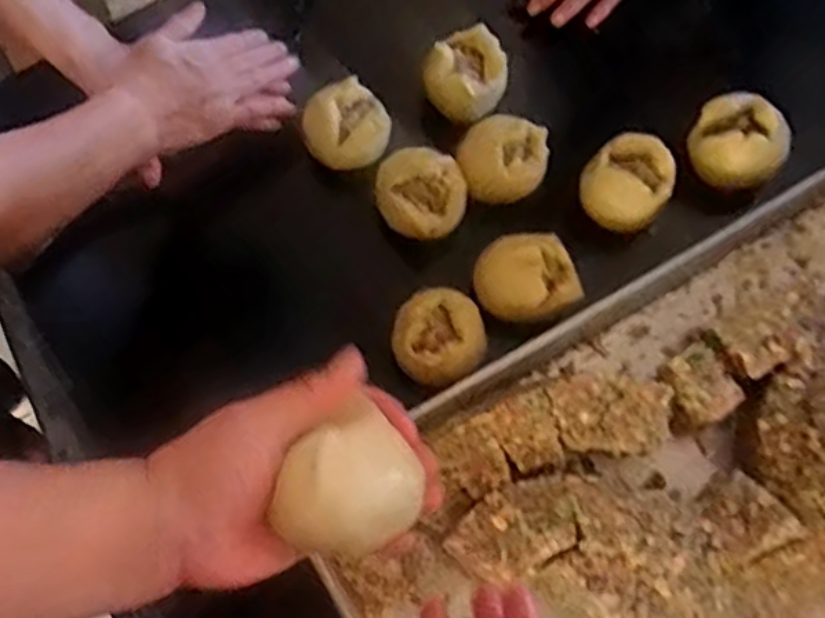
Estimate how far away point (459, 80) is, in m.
0.663
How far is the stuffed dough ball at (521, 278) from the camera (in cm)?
63.0
